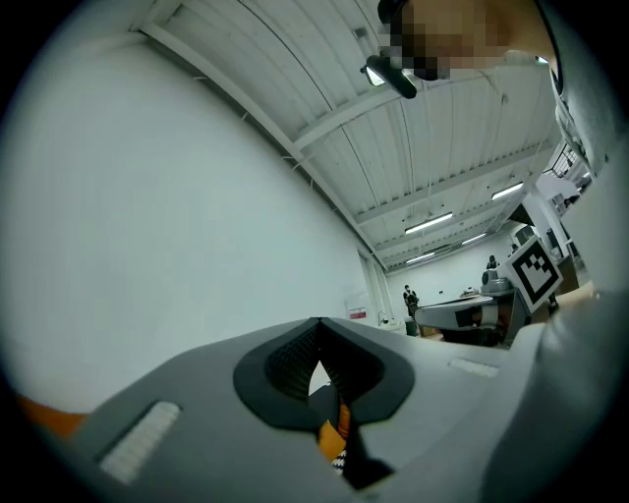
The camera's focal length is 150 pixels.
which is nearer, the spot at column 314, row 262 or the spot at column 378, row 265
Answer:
The spot at column 314, row 262.
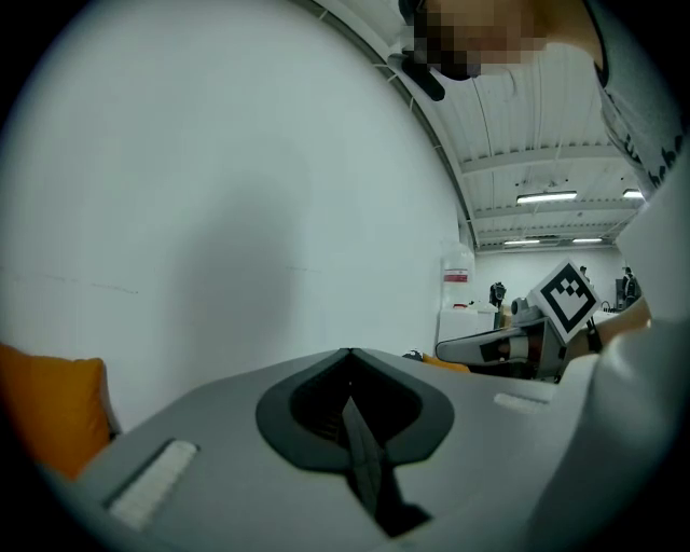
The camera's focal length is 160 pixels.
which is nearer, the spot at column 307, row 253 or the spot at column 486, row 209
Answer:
The spot at column 307, row 253.
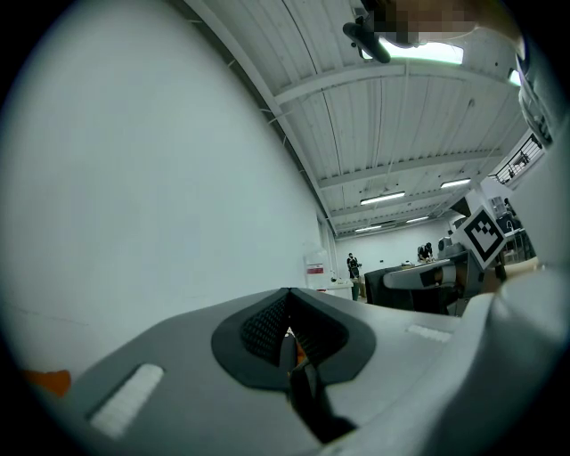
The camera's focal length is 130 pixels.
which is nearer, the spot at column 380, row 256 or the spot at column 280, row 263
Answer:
The spot at column 280, row 263.
